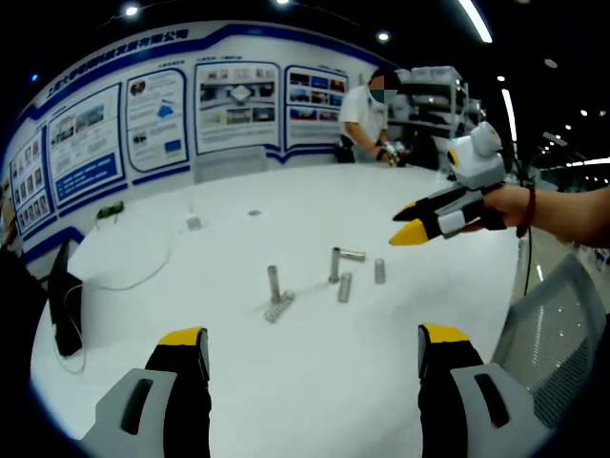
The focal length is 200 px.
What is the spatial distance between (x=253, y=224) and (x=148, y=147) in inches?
76.08

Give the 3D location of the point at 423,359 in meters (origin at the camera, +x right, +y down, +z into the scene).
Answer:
(0.055, 0.060, 0.072)

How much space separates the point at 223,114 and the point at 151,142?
2.695 ft

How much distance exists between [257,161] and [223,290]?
0.976 metres

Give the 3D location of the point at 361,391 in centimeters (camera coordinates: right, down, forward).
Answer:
(5.2, 15.7, 15.2)

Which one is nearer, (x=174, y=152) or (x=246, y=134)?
(x=174, y=152)

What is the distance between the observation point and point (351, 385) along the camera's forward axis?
161 mm

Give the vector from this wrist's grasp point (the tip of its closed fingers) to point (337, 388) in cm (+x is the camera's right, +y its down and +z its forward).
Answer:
(2.5, 9.6, 4.2)

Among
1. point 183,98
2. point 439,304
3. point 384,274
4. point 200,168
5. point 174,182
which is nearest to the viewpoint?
point 439,304

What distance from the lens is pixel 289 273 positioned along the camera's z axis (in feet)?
1.066

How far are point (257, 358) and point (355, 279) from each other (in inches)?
7.54

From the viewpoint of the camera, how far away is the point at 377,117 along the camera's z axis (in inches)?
53.77

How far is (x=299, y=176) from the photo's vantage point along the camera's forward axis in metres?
0.973

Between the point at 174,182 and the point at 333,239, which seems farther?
the point at 174,182

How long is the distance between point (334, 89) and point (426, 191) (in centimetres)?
221.0

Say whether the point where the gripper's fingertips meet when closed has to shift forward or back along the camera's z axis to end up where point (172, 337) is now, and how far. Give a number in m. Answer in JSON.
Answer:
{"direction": "back", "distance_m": 0.040}

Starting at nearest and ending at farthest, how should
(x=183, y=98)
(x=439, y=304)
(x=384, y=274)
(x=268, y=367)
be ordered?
(x=268, y=367) → (x=439, y=304) → (x=384, y=274) → (x=183, y=98)

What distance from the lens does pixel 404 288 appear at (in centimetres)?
28.6

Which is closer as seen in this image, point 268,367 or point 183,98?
point 268,367

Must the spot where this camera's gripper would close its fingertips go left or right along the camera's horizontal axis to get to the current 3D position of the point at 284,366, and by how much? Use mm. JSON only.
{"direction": "left", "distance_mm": 30}

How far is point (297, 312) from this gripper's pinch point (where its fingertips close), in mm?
145

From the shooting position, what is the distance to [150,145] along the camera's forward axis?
1.408m

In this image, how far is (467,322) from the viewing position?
0.206 meters

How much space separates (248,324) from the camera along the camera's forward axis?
0.757 ft

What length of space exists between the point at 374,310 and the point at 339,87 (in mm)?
2887

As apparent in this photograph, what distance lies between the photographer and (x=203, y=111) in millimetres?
1569

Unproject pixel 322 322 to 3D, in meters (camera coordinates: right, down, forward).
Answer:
(0.016, 0.111, 0.239)
